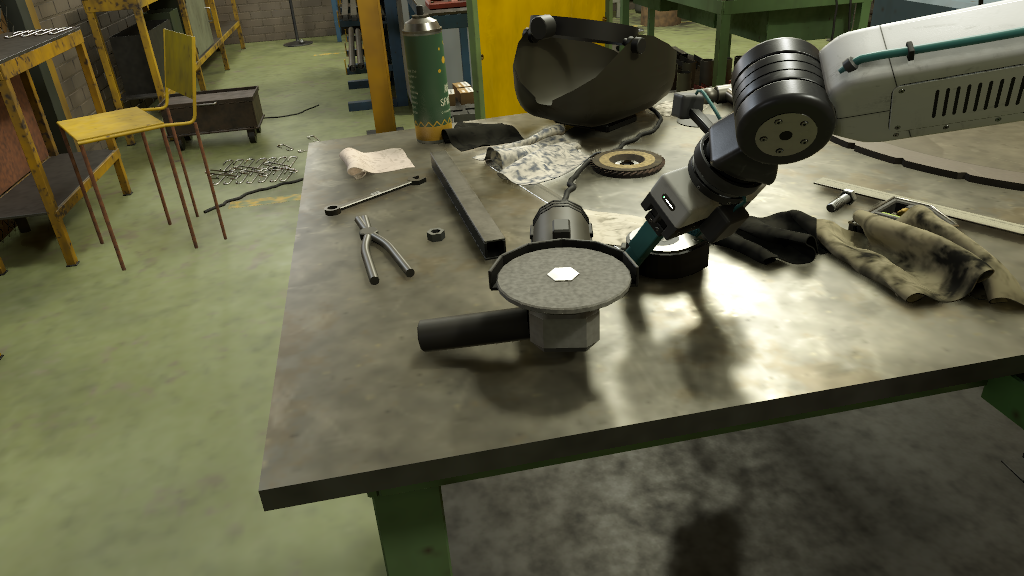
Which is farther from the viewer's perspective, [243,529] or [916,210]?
[243,529]

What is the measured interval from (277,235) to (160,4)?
135.33 inches

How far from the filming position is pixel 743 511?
139.3 centimetres

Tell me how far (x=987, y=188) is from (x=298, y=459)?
0.910 metres

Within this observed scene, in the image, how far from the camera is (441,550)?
2.185 feet

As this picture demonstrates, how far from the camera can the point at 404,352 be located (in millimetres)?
665

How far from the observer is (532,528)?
1384 millimetres

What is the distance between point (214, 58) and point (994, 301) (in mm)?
8088

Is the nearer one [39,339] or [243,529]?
[243,529]

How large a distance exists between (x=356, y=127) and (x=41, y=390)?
2.938 m

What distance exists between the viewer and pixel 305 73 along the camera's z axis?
6543mm

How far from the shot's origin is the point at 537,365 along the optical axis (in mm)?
635

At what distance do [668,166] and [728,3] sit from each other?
8.122ft

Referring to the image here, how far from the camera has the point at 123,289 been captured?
284.5 cm

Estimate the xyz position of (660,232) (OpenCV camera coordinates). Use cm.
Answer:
(14.5, -5.4, 70.4)

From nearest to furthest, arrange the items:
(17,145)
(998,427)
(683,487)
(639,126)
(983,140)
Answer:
(983,140) → (639,126) → (683,487) → (998,427) → (17,145)

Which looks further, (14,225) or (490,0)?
(14,225)

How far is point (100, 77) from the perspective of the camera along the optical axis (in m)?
4.736

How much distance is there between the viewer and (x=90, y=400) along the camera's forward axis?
2187mm

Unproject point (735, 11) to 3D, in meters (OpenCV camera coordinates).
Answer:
(0.996, -1.232, 3.210)

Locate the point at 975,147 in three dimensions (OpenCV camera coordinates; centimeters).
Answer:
(67.5, -20.5, 104.9)

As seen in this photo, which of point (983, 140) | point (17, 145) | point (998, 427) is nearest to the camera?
point (983, 140)

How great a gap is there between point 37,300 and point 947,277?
121.63 inches
